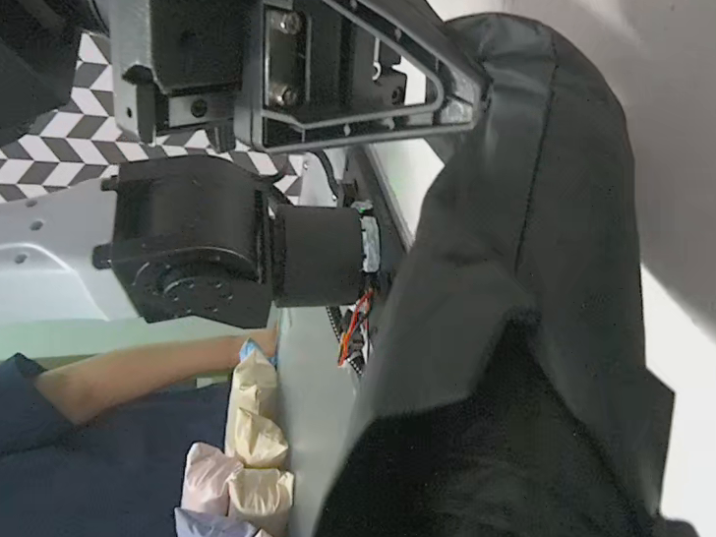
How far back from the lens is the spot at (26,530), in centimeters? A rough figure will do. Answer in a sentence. From the viewpoint of this photo, the spot at (26,530) is 97 centimeters away.
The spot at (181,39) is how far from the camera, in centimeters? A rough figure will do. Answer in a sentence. The spot at (181,39) appears at a camera distance of 20 centimeters.
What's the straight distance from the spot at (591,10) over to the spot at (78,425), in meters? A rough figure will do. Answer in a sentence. A straight line from the spot at (591,10) to the spot at (78,425) would be 0.97 meters long.
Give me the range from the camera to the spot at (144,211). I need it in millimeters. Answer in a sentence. In camera coordinates, the spot at (144,211) has a depth of 372 millimeters.
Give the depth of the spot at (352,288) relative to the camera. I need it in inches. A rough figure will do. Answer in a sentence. The spot at (352,288) appears at a camera distance of 16 inches.
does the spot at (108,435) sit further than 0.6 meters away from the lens yep
